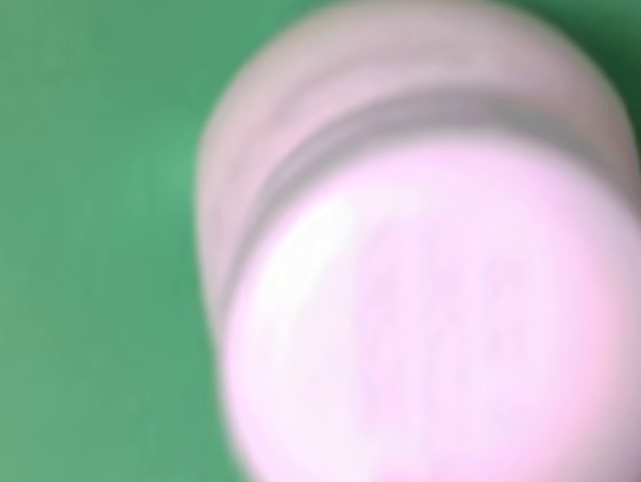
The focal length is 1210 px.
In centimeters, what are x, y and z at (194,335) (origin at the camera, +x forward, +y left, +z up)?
(27.3, 2.8, -2.1)

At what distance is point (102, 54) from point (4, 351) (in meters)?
0.07

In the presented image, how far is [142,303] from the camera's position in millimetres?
271

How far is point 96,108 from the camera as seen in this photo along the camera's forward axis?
10.28 inches

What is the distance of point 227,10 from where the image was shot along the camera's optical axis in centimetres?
25.6

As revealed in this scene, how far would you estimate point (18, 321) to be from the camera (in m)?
0.27

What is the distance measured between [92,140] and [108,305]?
0.121 feet

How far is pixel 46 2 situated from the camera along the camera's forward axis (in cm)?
25.6

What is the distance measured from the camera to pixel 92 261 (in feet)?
0.88

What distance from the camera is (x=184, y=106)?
261 millimetres

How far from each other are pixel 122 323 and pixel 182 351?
15mm

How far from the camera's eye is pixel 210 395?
0.28m

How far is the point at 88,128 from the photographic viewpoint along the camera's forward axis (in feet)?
0.86

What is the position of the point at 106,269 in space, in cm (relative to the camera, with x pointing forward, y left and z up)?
(26.9, 4.7, -0.6)

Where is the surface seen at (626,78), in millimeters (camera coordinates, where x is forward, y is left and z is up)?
(260, -66, 35)
